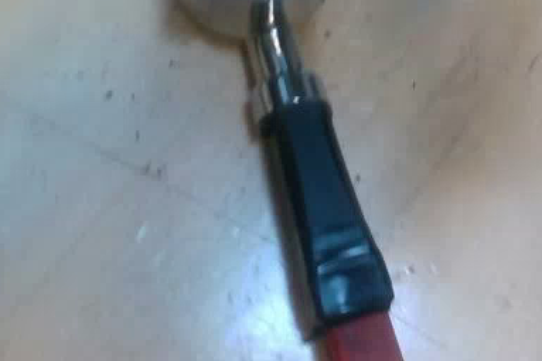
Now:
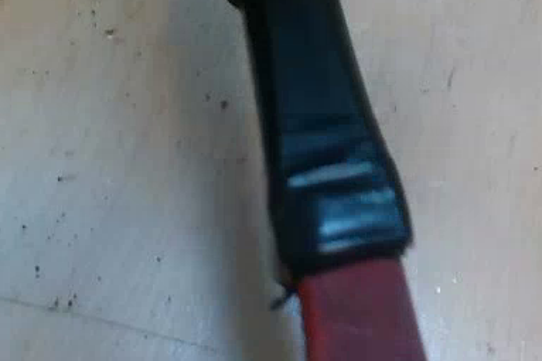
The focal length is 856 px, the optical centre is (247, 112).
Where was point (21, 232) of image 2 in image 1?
[130, 100]
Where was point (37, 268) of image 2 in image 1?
[138, 133]
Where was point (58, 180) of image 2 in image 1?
[170, 64]
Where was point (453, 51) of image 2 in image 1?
out of view
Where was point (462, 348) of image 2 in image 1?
[482, 296]
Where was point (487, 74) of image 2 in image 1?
out of view
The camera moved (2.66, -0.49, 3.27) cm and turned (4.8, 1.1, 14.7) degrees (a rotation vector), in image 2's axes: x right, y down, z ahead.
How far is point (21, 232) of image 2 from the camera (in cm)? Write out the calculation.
In image 1: (130, 100)
Lens distortion: small
Corrected for the turn = (130, 100) rotated by (-4.8, -1.1, -14.7) degrees = (123, 204)
Disparity in x = 123 − 21 = 102 px
Pixels from centre = 123 − 247 = -124 px
Depth = (focal length × move right − pixels from centre × move ahead) ÷ disparity = (856 × 2.66 − (-124) × 3.27) ÷ 102 = (2276.96 − (-405.48)) ÷ 102 = 2682.44 ÷ 102 = 26.3 cm
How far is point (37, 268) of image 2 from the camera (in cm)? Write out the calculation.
In image 1: (138, 133)
Lens distortion: small
Corrected for the turn = (138, 133) rotated by (-4.8, -1.1, -14.7) degrees = (139, 234)
Disparity in x = 139 − 37 = 102 px
Pixels from centre = 139 − 247 = -108 px
Depth = (focal length × move right − pixels from centre × move ahead) ÷ disparity = (856 × 2.66 − (-108) × 3.27) ÷ 102 = (2276.96 − (-353.16)) ÷ 102 = 2630.12 ÷ 102 = 25.8 cm
